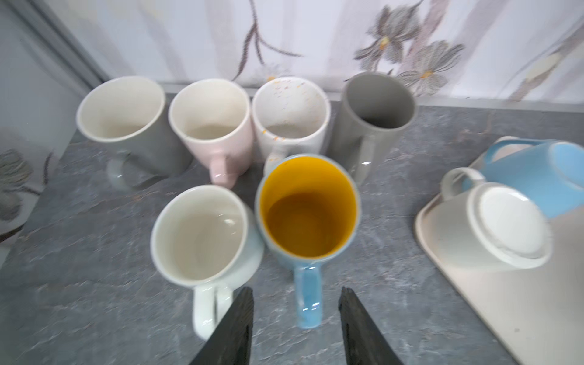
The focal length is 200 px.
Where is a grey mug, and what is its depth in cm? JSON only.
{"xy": [380, 92], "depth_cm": 23.9}
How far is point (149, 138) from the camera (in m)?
0.20
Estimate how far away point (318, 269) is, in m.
0.15
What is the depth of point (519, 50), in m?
0.33
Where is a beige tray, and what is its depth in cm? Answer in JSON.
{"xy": [528, 304], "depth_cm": 24.5}
